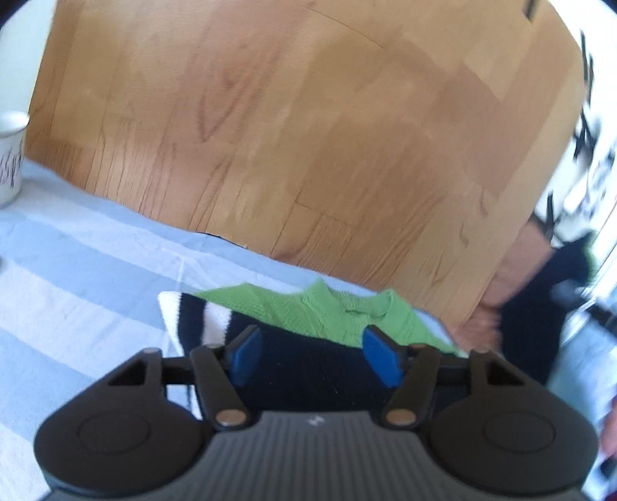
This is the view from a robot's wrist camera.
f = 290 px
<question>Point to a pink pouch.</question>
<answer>pink pouch not visible</answer>
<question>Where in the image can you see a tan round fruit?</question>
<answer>not in frame</answer>
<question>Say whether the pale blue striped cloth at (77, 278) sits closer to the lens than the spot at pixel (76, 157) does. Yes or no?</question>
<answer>yes</answer>
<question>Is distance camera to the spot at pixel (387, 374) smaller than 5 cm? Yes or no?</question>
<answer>no</answer>
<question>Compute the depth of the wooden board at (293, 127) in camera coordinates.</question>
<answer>about 30.6 cm</answer>
